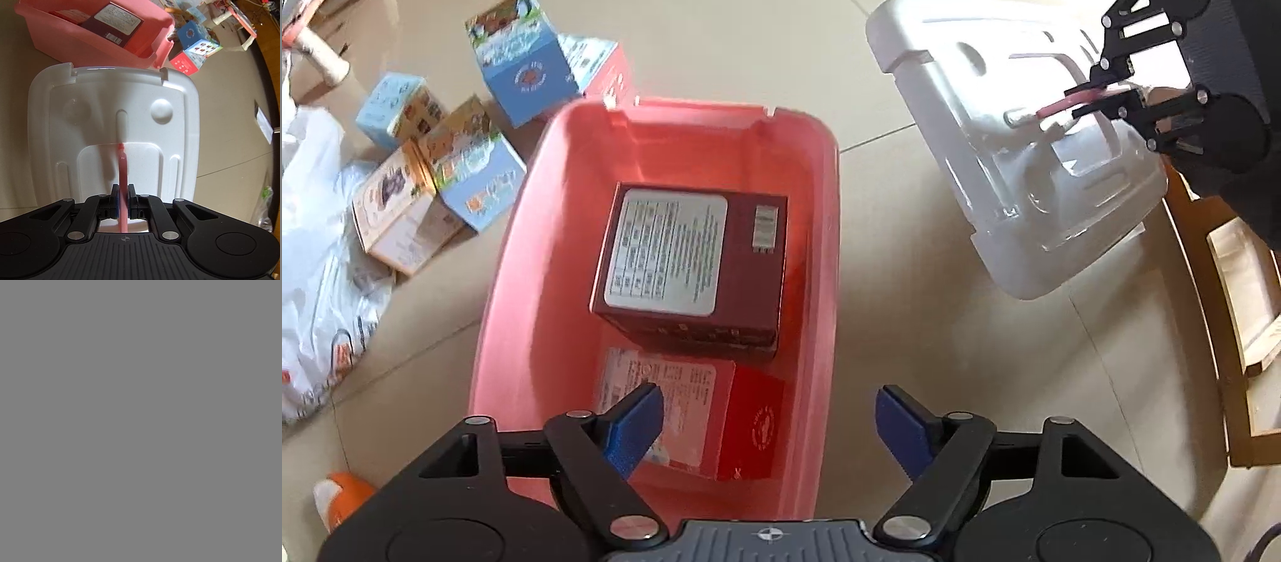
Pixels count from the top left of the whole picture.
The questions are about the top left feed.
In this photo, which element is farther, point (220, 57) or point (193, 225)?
point (220, 57)

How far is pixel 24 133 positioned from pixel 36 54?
21.2 centimetres

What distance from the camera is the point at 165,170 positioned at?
0.553ft

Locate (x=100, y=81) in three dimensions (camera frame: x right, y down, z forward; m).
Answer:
(-0.034, -0.053, 0.135)

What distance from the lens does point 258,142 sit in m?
0.75

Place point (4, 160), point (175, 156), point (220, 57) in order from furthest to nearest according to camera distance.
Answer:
point (220, 57) > point (4, 160) > point (175, 156)

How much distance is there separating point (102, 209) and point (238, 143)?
71.3 cm

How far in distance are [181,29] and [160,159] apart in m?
0.41

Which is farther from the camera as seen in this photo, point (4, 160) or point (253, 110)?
point (253, 110)

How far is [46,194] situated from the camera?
5.15 inches

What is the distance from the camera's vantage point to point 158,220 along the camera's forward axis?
2.66 inches

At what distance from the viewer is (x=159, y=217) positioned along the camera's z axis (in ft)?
0.23

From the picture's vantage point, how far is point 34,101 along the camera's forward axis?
118 millimetres

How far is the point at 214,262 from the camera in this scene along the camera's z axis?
0.04 metres

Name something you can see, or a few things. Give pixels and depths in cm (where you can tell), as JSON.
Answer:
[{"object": "bin", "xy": [79, 40]}, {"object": "white lid", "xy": [174, 150], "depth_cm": 16.7}]

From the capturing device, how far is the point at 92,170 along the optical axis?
145 mm

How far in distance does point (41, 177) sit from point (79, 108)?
75mm

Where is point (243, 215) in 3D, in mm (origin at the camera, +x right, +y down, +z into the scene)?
(572, 383, 660)
